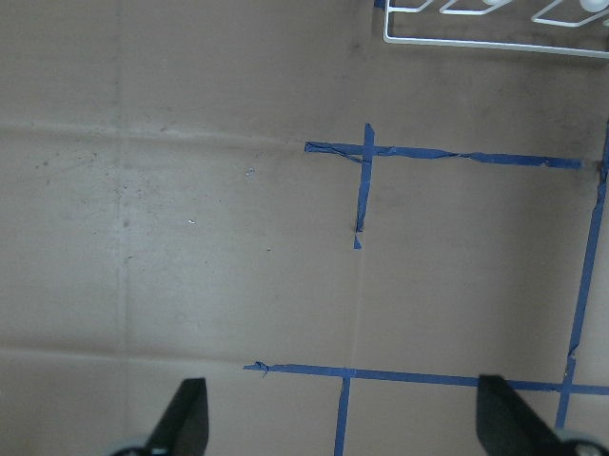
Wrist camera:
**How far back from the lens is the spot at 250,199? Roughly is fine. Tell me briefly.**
Maybe 46 cm.

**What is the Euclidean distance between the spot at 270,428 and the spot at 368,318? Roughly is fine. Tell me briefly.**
roughly 17 cm

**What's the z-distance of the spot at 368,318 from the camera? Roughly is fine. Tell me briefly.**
Depth: 47 cm.

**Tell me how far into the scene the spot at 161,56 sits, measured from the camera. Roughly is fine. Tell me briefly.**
Somewhere near 44 cm.

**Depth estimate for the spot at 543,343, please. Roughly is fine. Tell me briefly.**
About 47 cm.

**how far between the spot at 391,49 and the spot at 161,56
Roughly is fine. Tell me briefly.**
About 23 cm apart.

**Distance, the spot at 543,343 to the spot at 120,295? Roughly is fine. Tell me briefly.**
Close to 46 cm.

